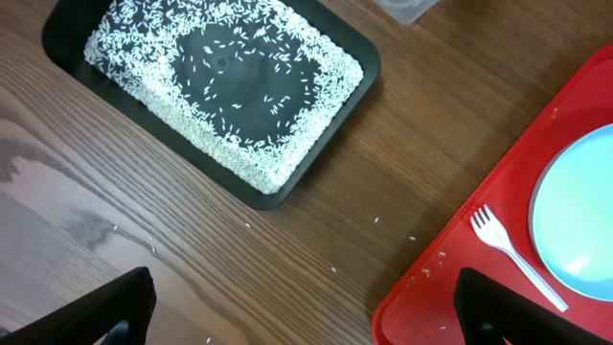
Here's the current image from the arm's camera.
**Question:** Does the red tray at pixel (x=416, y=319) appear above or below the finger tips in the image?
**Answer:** below

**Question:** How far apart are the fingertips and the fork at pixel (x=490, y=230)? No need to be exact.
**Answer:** ~305 millimeters

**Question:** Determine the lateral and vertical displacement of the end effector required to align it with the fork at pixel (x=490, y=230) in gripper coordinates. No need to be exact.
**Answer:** right by 195 millimeters; down by 126 millimeters

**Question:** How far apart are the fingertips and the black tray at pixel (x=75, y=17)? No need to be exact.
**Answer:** ~349 millimeters

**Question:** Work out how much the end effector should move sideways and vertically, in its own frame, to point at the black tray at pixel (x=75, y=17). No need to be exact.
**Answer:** left by 222 millimeters; up by 76 millimeters

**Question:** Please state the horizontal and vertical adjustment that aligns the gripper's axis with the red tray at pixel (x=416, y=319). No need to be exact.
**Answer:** right by 123 millimeters; down by 227 millimeters

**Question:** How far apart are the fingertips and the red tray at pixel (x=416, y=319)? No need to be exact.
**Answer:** ~308 millimeters

